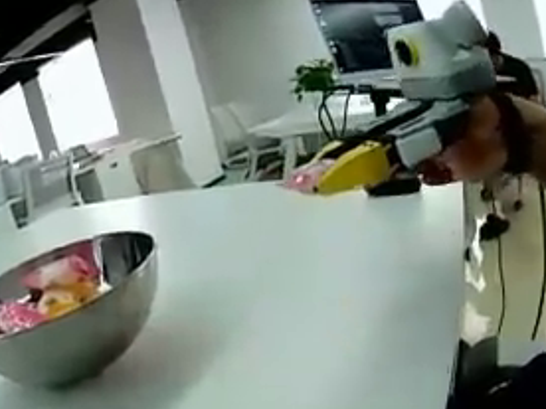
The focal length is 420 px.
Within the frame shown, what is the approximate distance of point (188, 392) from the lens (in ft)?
0.91

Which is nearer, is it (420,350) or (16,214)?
(420,350)

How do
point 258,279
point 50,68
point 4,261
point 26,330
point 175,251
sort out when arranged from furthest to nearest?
point 50,68 → point 4,261 → point 175,251 → point 258,279 → point 26,330

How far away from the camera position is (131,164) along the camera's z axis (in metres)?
3.38

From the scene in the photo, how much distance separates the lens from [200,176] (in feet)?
14.94

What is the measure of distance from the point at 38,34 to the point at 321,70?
396.7cm

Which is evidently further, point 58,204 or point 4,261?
point 58,204

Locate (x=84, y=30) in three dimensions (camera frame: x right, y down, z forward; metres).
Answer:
(-2.455, -2.528, 5.004)

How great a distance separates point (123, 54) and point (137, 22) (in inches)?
16.08

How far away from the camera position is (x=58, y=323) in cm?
23.8

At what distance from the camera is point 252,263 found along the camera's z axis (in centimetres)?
49.0

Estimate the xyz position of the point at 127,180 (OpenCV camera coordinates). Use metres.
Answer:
(-1.153, -0.215, 3.213)

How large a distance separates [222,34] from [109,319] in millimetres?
5248

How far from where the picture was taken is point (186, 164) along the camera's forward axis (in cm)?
435.5

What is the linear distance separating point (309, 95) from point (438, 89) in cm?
270.6

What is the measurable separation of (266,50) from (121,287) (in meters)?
4.96

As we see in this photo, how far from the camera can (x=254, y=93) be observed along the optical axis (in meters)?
5.07

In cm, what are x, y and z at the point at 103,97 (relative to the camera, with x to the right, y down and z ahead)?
(-219.6, -151.6, 517.9)

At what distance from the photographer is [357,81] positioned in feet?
2.94

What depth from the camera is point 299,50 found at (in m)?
4.68

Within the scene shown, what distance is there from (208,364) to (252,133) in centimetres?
223.9

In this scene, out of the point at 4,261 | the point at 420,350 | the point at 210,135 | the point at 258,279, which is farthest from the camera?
the point at 210,135

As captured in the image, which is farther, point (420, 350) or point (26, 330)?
point (420, 350)
